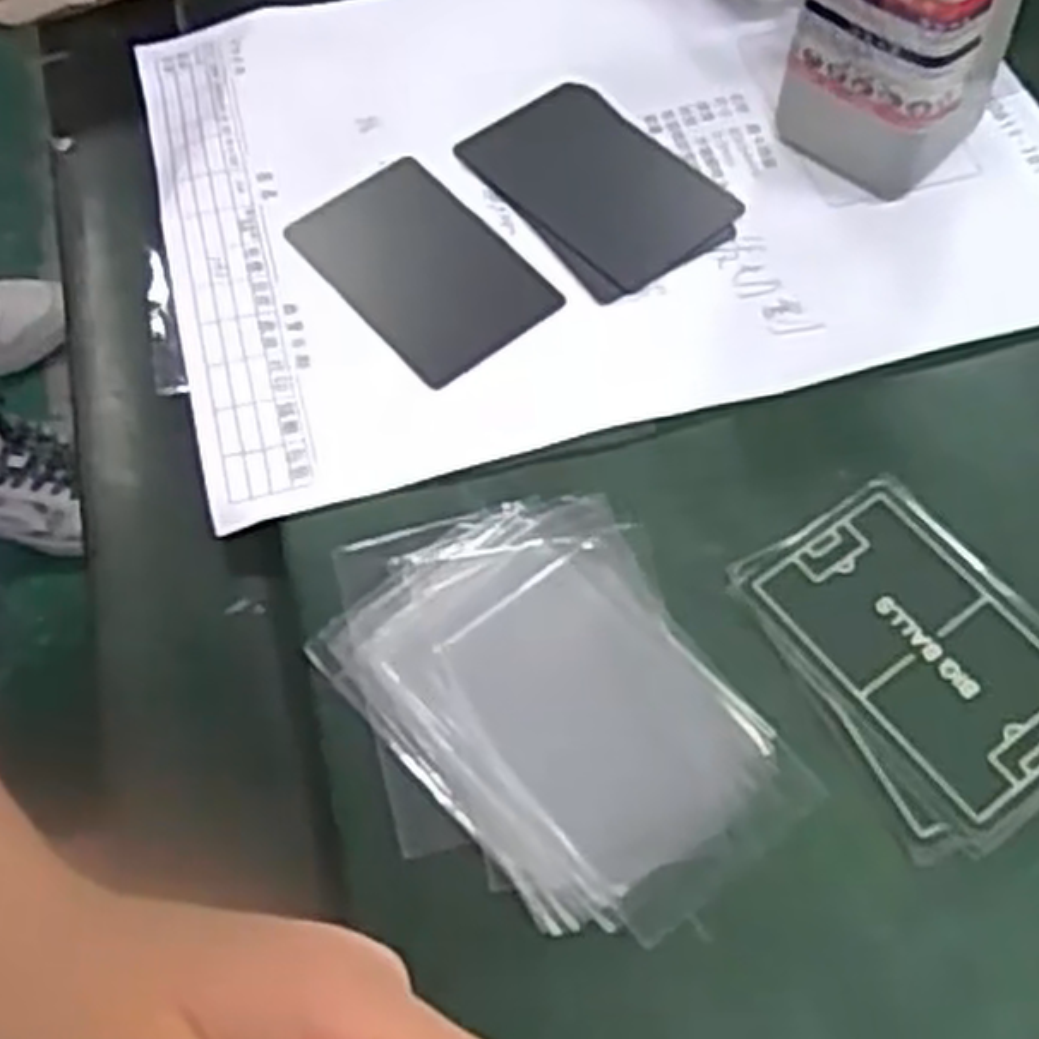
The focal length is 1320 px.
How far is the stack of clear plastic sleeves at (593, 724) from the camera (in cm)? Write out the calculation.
Endpoints: (418, 532), (714, 896)
Physical span ≈ 12.0 cm
Apparent span = √((714 - 418)² + (896 - 532)²) = 469 px
Distance from the camera = focal length · physical span / apparent span = 1320 · 12.0 / 469 = 33.8 cm
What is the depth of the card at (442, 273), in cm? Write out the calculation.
Endpoints: (342, 191), (501, 350)
Physical span ≈ 7.3 cm
Apparent span = √((501 - 342)² + (350 - 191)²) = 225 px
Distance from the camera = focal length · physical span / apparent span = 1320 · 7.3 / 225 = 42.8 cm
